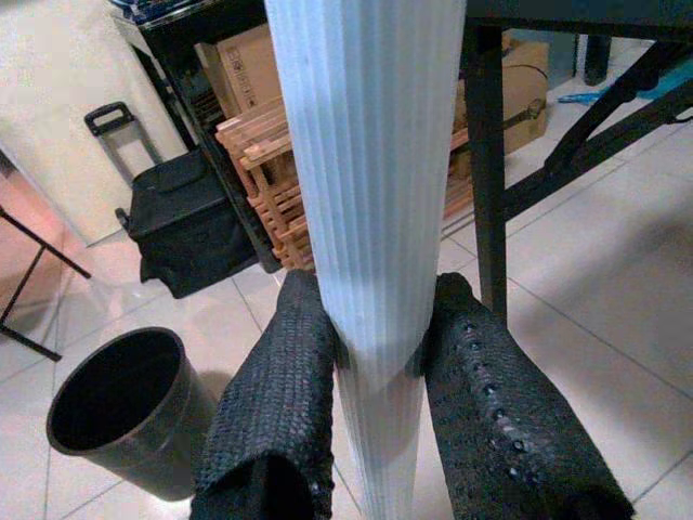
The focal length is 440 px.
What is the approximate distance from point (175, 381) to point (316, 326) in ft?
2.44

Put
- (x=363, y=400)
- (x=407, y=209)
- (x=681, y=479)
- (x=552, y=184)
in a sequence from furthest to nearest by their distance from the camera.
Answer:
(x=681, y=479) > (x=552, y=184) > (x=363, y=400) > (x=407, y=209)

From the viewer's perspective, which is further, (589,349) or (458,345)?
(589,349)

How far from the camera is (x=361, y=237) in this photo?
0.204ft

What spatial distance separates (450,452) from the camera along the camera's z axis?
2.75 inches

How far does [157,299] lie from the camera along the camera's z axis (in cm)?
134.3

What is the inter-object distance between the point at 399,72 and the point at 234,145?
0.88 m

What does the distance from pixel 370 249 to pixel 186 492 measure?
947 mm

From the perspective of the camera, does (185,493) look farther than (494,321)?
Yes

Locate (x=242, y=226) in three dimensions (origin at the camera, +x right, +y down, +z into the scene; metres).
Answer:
(-0.299, -0.080, 1.247)

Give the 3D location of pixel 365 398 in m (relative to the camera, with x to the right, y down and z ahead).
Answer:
(0.004, 0.031, 0.093)

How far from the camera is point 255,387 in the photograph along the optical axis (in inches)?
2.38

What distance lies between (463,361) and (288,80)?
51mm

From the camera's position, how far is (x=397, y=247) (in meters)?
0.06

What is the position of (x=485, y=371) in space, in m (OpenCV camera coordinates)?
(0.021, 0.017, 0.064)

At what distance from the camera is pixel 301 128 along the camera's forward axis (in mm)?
64

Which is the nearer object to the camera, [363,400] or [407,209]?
[407,209]

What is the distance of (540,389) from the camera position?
0.06 meters

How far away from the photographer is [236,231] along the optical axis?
4.122ft

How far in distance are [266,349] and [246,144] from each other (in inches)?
34.19

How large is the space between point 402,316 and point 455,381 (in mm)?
13

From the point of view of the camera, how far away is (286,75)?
6.6cm

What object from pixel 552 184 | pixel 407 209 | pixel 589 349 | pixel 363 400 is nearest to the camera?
pixel 407 209
